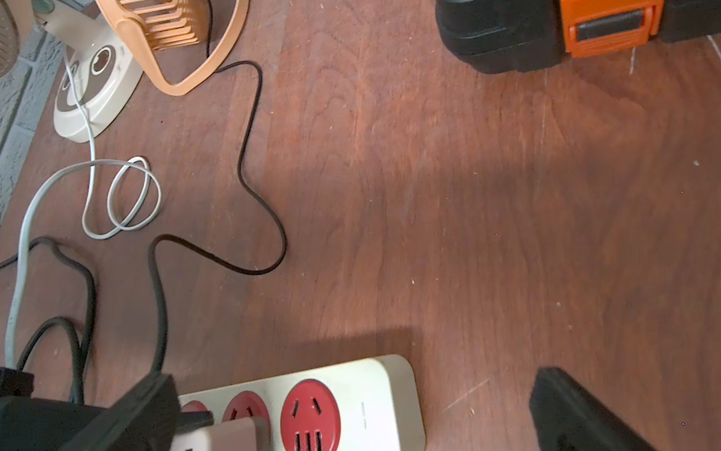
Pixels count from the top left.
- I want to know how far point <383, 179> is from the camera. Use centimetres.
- Close to 23.7 centimetres.
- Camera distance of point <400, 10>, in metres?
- Roughly 0.259 metres.
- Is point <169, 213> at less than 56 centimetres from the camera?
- Yes.
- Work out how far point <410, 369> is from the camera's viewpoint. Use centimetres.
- It's roughly 20.0 centimetres from the lens.
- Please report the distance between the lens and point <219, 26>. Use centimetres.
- Point <219, 26> sits about 38.6 centimetres away.
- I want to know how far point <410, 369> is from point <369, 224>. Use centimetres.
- About 8.0 centimetres, straight-line.
